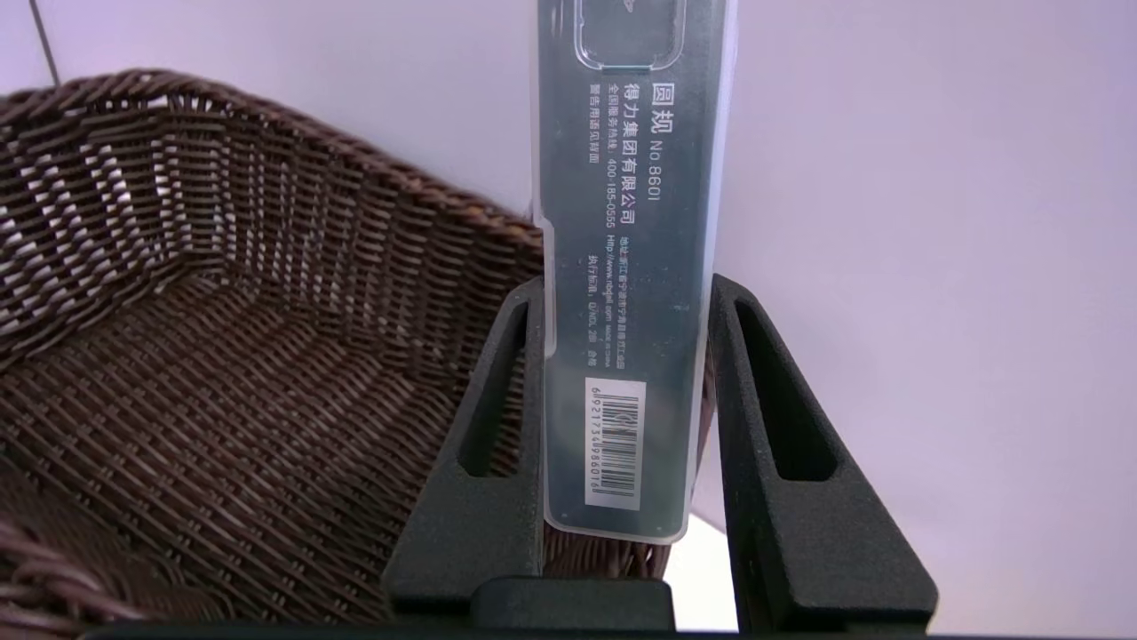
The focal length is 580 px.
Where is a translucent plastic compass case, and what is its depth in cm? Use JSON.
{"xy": [633, 59], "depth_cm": 8.8}
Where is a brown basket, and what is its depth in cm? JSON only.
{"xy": [258, 281], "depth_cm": 30.7}
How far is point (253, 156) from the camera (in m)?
0.278
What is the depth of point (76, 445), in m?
0.223
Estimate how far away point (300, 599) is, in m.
0.203
